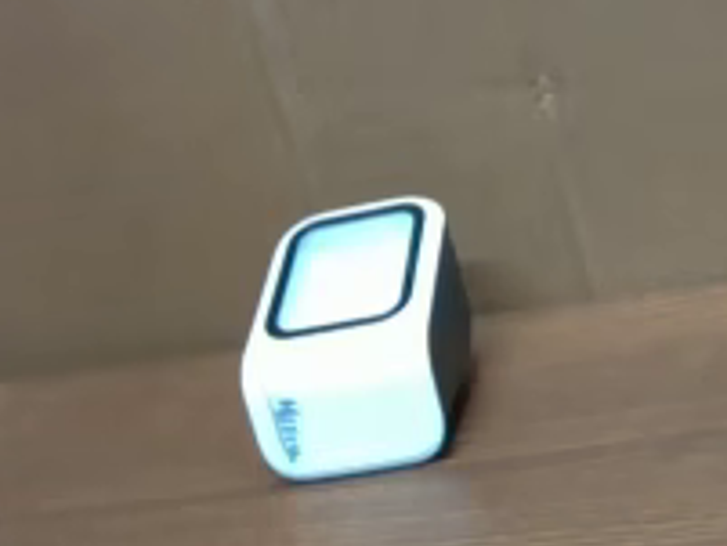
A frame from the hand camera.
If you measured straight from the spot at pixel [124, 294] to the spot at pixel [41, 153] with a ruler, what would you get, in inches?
3.8 inches
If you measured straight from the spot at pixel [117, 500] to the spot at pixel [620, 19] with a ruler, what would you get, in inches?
13.6 inches
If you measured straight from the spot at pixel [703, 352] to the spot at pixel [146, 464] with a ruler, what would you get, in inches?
11.5 inches
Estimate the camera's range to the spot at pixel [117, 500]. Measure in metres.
0.607 metres
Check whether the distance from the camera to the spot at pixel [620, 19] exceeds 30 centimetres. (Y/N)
Y
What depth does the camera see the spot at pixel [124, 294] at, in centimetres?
78.3 centimetres
